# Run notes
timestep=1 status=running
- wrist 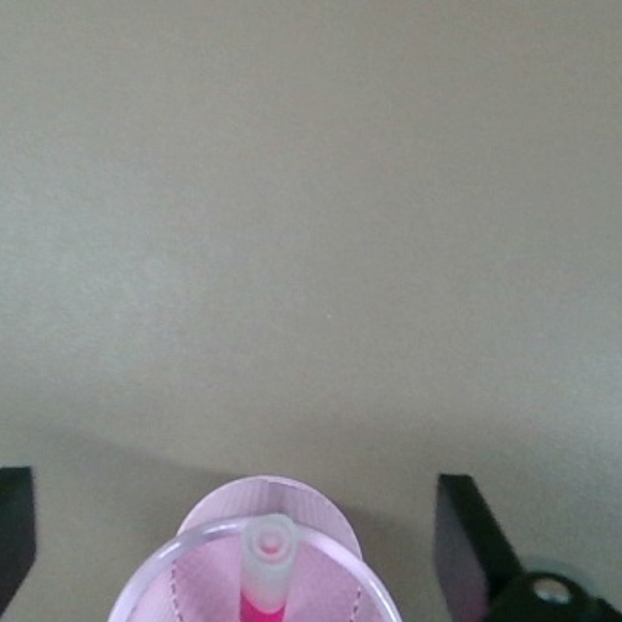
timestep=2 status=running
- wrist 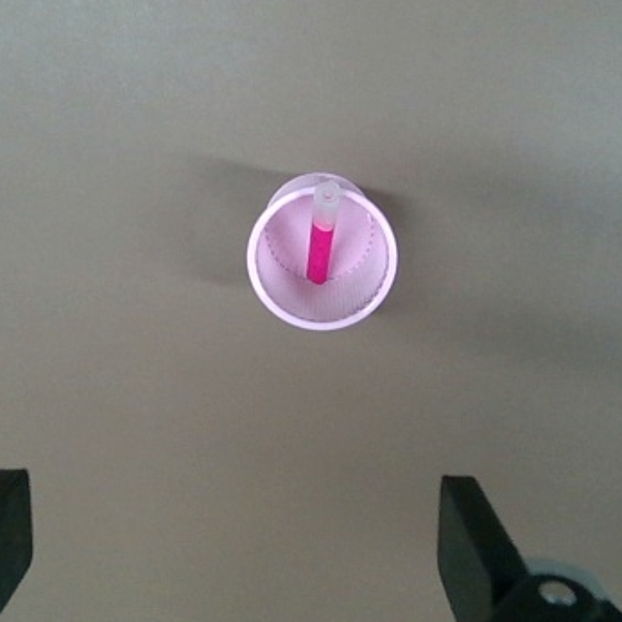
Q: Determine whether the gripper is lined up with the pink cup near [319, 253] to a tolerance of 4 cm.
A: No.
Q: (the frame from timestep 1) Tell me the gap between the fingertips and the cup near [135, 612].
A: The fingertips are 7.6 cm from the cup near [135, 612].
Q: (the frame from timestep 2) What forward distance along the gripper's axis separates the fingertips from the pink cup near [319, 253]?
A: Estimated 29.6 cm.
